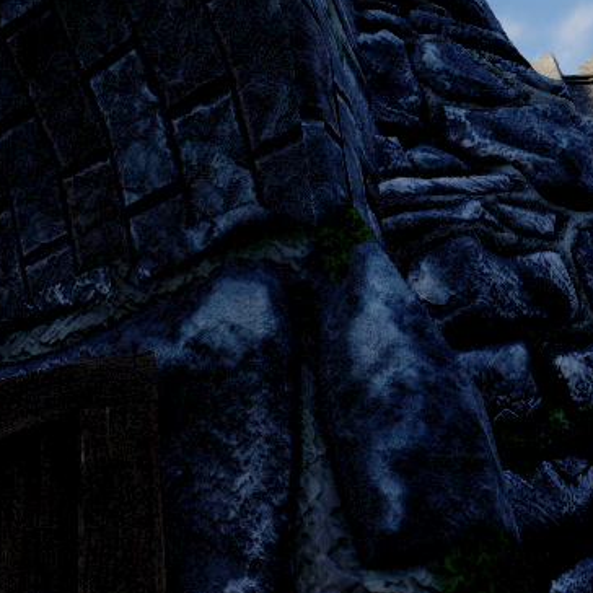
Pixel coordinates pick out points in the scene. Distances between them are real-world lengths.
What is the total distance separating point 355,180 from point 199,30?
0.46m

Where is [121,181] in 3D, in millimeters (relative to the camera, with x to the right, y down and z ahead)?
(-406, -260, 1270)

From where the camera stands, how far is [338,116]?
122cm

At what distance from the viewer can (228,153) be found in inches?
45.5

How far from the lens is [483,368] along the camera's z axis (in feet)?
5.33

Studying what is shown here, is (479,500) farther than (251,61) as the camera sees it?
No

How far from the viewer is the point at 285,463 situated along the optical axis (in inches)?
34.8

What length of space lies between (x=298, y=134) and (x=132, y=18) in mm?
478

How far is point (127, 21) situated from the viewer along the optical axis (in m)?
1.24

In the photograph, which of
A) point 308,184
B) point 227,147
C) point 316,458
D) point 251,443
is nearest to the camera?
point 316,458

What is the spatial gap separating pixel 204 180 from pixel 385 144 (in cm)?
118

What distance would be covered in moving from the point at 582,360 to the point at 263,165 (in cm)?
134

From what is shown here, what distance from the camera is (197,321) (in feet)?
3.54

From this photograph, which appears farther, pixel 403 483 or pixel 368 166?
pixel 368 166

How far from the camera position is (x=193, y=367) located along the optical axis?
1045mm

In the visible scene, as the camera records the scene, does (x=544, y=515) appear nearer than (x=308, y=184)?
No

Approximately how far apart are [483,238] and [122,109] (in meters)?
1.13

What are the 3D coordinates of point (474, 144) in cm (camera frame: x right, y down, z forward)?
(75, -63, 225)

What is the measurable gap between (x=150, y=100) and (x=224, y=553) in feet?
3.23

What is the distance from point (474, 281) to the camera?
167 cm

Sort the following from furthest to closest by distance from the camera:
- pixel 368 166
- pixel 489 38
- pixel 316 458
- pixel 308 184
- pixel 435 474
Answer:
pixel 489 38 > pixel 368 166 > pixel 308 184 > pixel 316 458 > pixel 435 474

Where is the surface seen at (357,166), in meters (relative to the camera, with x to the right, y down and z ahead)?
(0.15, -0.31, 1.30)

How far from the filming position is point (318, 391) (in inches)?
35.5
